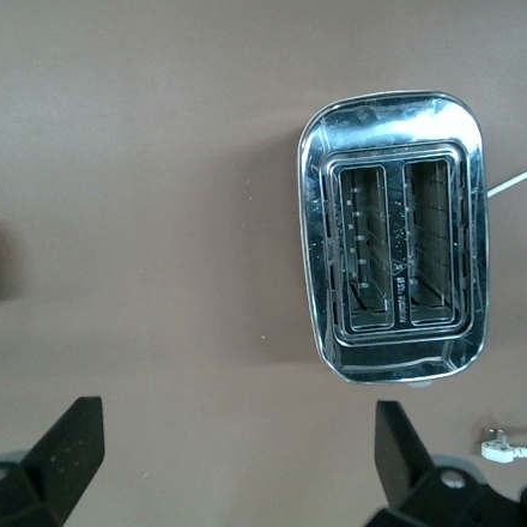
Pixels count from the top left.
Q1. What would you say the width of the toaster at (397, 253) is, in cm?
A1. 15

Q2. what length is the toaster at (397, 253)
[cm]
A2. 25

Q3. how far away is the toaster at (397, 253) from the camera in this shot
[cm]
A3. 39

